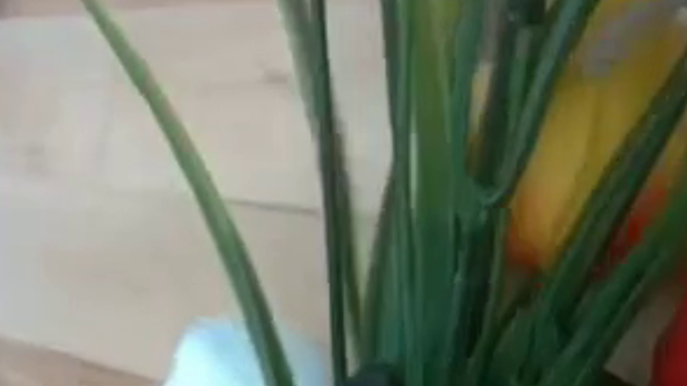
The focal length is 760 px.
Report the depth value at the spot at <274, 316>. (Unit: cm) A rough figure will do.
It's roughly 16cm from the lens.

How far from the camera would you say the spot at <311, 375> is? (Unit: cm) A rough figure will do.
The spot at <311, 375> sits about 15cm away.

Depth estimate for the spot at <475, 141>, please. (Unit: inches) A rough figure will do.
The spot at <475, 141> sits about 4in away.

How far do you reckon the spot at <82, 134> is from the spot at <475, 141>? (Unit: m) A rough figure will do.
Around 0.13m, point to point.

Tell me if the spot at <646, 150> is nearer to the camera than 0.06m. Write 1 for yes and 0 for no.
0

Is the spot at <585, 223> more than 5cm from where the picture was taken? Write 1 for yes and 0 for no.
1

